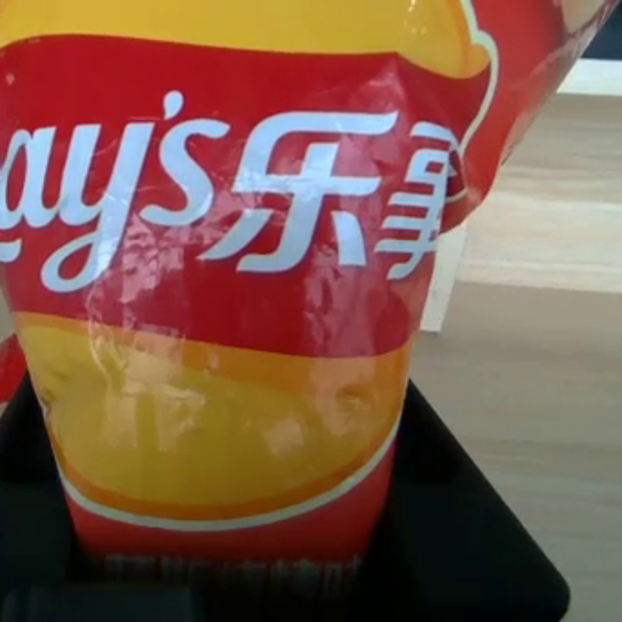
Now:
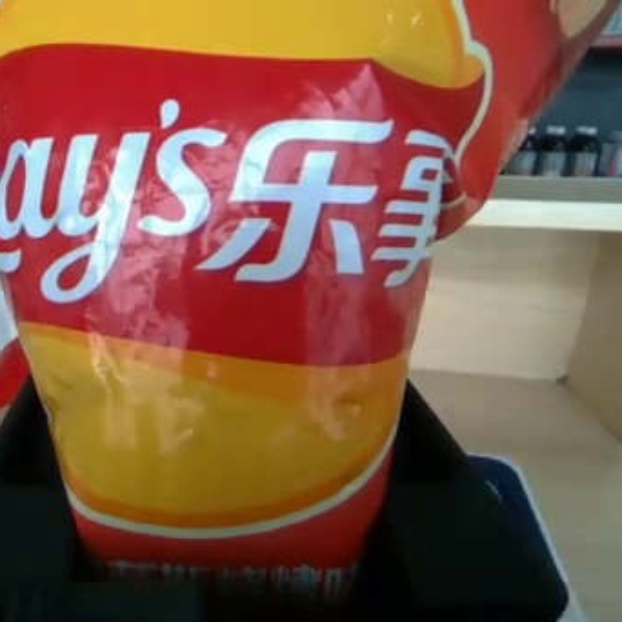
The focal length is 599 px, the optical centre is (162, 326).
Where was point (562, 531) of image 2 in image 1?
hidden
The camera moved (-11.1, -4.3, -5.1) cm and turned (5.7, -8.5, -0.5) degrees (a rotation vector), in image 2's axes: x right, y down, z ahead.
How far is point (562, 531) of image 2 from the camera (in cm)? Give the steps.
Same point in image 1: hidden, so can't triangulate
Depth by eye ≈ 35.8 cm
